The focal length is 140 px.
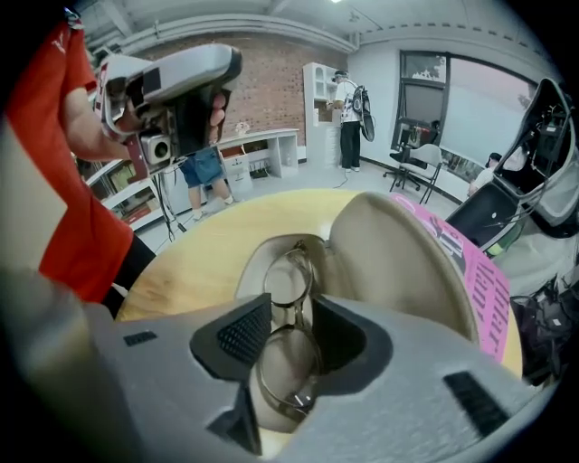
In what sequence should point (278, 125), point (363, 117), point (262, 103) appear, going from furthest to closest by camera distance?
point (278, 125) > point (262, 103) > point (363, 117)

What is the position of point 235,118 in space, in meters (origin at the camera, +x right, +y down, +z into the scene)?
(-0.898, -1.766, 1.756)

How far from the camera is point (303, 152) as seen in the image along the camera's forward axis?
108.01 inches

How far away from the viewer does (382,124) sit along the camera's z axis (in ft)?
6.860

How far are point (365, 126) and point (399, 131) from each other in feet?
4.037

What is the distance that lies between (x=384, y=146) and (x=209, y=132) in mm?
3435

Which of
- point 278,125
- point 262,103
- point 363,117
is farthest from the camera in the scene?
point 278,125

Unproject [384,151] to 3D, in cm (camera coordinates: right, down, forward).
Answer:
(199.3, -165.6, 236.9)

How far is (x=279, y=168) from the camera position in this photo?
2187 millimetres

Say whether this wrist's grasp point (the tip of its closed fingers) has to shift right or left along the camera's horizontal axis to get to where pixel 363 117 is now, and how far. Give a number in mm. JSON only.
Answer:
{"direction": "right", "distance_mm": 1074}

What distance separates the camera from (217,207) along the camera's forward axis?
1.659 metres

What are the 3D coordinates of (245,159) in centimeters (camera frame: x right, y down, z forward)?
(-64.6, -97.1, 175.1)

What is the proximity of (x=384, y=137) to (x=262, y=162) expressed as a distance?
8.437 feet

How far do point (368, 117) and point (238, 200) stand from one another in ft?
7.617

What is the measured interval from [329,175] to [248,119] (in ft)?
5.522

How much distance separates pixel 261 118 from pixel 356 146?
1700 millimetres

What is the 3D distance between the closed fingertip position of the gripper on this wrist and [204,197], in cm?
215.4

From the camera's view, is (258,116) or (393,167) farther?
(393,167)

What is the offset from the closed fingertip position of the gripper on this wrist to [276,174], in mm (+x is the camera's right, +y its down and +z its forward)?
(-269, -1033, 2287)

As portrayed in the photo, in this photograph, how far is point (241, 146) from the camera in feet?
5.871

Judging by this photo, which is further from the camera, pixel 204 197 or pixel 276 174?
pixel 276 174

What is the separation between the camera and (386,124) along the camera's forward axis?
6.640 feet

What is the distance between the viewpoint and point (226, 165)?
1656 millimetres

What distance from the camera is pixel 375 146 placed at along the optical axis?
2448 millimetres

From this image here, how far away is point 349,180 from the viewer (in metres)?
2.009

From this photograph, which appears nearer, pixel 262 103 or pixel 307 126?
pixel 262 103
